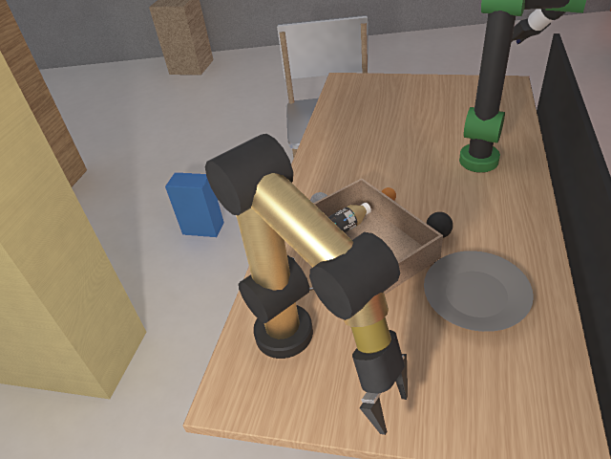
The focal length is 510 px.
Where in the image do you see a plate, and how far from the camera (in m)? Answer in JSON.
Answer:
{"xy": [478, 291], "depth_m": 1.125}

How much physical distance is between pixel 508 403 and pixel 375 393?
31.0 cm

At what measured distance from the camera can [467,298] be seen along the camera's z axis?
1113mm

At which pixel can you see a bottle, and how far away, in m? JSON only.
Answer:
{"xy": [350, 216], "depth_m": 1.287}

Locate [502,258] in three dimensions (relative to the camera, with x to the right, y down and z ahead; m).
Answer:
(0.461, 0.068, 1.166)

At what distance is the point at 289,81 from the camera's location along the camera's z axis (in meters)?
2.518

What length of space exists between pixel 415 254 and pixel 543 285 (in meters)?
0.297

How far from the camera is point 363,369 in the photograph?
30.81 inches

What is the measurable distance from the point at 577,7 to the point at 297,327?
1.075 meters

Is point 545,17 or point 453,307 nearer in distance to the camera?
point 453,307

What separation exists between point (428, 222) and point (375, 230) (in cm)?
13.9

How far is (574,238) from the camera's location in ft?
4.339

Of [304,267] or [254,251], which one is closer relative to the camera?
[254,251]

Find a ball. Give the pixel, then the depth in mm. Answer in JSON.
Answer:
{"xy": [440, 223], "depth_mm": 1223}

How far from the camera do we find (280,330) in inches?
40.66

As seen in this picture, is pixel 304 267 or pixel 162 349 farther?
pixel 162 349

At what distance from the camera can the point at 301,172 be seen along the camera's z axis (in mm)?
1540

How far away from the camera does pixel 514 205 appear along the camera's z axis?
52.41 inches

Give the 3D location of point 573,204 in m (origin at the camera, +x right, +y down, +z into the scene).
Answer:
(0.733, -0.069, 1.354)

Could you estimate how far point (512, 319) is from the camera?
1043mm
